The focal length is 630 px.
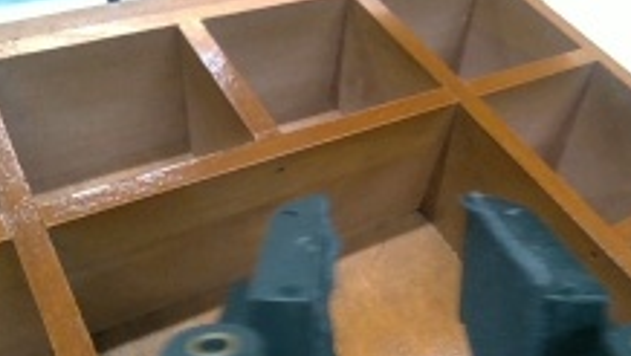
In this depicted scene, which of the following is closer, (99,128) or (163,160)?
(99,128)

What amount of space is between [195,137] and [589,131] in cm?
14.0

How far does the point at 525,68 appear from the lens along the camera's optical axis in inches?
8.18

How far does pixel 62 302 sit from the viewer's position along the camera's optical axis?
0.127 meters

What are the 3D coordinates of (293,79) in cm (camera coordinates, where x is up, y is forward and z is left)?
(3.6, 23.7, 0.8)

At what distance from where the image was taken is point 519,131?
8.57 inches

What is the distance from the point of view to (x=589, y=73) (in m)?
0.220

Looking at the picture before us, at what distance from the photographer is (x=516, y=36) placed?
0.245 meters

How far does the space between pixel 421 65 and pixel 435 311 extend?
78 millimetres

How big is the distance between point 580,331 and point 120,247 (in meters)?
0.117

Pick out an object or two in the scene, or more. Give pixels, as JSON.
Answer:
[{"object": "wooden box", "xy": [108, 183]}]

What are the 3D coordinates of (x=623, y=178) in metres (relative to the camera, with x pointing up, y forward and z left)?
(0.000, 0.218, -0.108)

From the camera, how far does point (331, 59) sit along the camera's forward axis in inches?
9.44

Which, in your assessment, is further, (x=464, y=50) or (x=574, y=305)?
(x=464, y=50)

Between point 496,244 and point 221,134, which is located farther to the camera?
point 221,134

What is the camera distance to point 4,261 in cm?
13.9

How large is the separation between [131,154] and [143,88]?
2.6 centimetres

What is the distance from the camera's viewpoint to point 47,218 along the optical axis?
14.2cm
